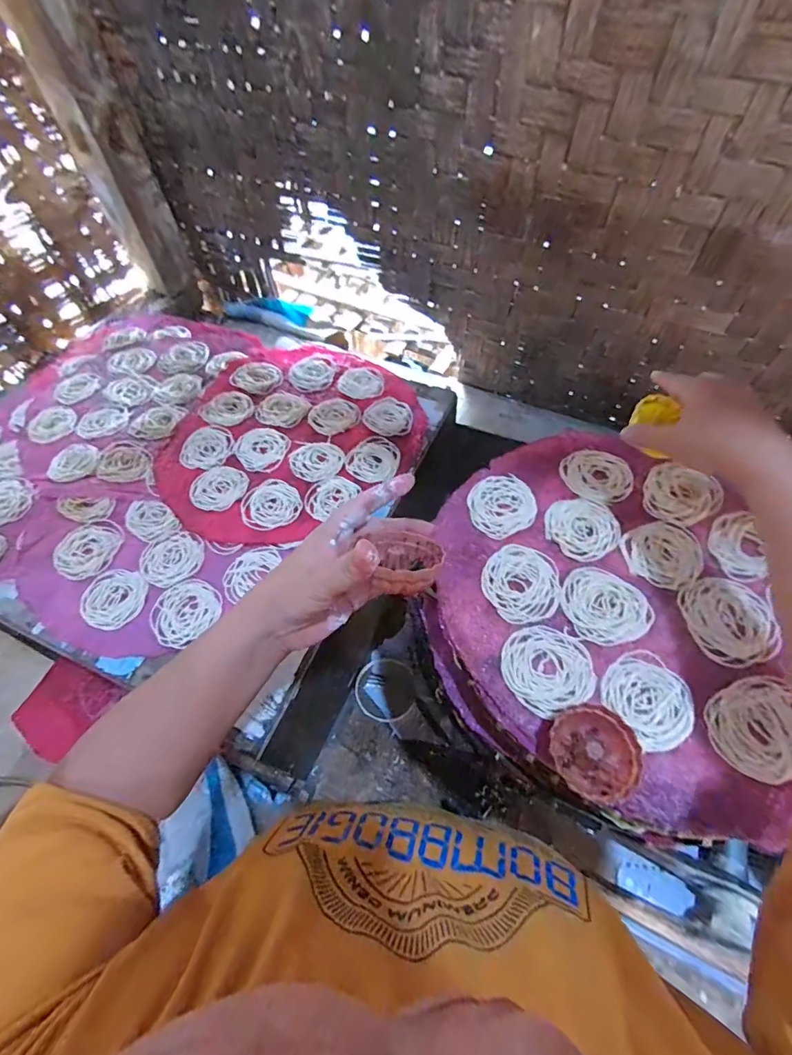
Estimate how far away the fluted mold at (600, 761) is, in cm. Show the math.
Edges: (596, 706), (597, 804)
Real size ~ 6.9 cm
Apparent size = sqrt((597 - 596)**2 + (804 - 706)**2) = 98 px
Focal length ~ 450 px
Distance from the camera = focal length * real size / apparent size = 450 * 6.9 / 98 = 31.7 cm
